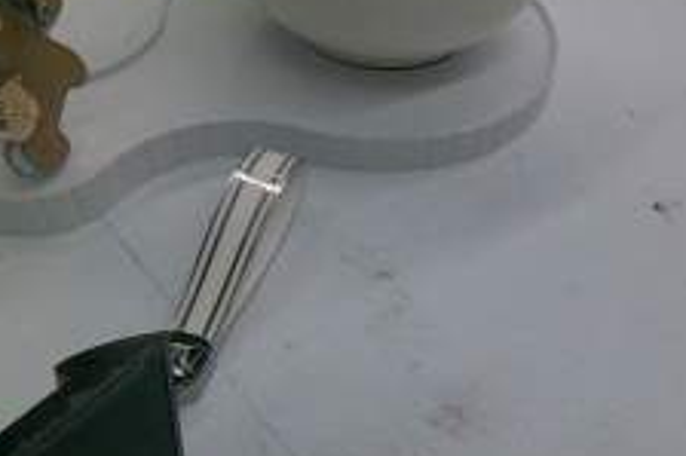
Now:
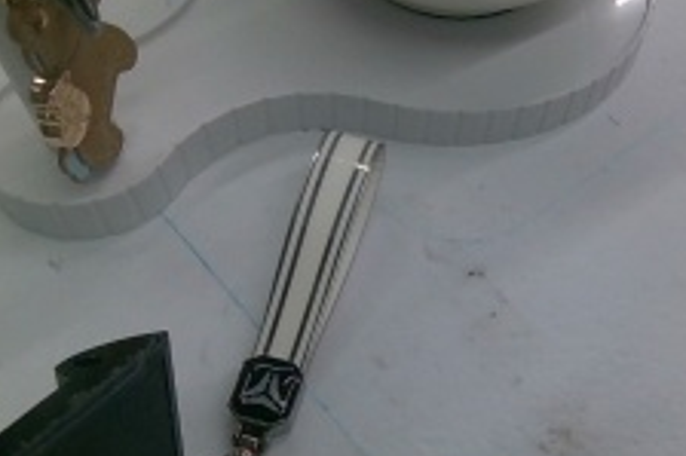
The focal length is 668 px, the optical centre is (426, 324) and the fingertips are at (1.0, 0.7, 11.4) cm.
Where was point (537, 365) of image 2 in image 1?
[434, 353]
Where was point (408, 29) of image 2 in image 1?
[338, 75]
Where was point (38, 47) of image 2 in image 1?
out of view
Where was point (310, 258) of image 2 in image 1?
[226, 251]
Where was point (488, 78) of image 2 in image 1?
[404, 114]
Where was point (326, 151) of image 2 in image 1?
[249, 162]
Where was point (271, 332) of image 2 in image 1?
[186, 313]
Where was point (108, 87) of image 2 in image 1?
[58, 98]
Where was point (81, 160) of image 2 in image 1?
[26, 156]
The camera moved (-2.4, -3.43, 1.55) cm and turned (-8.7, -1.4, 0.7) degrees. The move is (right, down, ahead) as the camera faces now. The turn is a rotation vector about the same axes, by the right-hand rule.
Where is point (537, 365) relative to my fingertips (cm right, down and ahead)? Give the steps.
Match in image 1: (434, 353)
Lens distortion: small
Corrected for the turn = (434, 353) rotated by (8.7, 1.4, -0.7) degrees = (450, 251)
Parallax in y = 251 - 365 = -114 px
Pixels from centre = 251 - 324 = -73 px
Depth = (focal length * move down - pixels from centre * move ahead) / parallax = (668 * (-3.43) - (-73) * 1.55) / (-114) = (-2291.24 - (-113.15)) / (-114) = -2178.09 / (-114) = 19.1 cm
Right of the camera = (x - centre x) * depth / focal length = (537 - 426) * 19.1 / 668 = 3.2 cm
Down from the camera = (y - centre y) * depth / focal length = (365 - 324) * 19.1 / 668 = 1.2 cm
Offset = (right, down, depth) - fingertips = (3.2, 1.2, 19.1) - (1.0, 0.7, 11.4) = (2.2, 0.5, 7.7) cm
Is that point where the fingertips would close? no
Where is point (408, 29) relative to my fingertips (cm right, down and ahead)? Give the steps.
Match in image 1: (338, 75)
Lens distortion: small
Corrected for the turn = (338, 75) rotated by (8.7, 1.4, -0.7) degrees = (345, -46)
Parallax in y = -46 - 29 = -75 px
Pixels from centre = -46 - 324 = -370 px
Depth = (focal length * move down - pixels from centre * move ahead) / parallax = (668 * (-3.43) - (-370) * 1.55) / (-75) = (-2291.24 - (-573.5)) / (-75) = -1717.74 / (-75) = 22.9 cm
Right of the camera = (x - centre x) * depth / focal length = (408 - 426) * 22.9 / 668 = -0.6 cm
Down from the camera = (y - centre y) * depth / focal length = (29 - 324) * 22.9 / 668 = -10.1 cm
Offset = (right, down, depth) - fingertips = (-0.6, -10.1, 22.9) - (1.0, 0.7, 11.4) = (-1.6, -10.8, 11.5) cm
Is that point where the fingertips would close? no
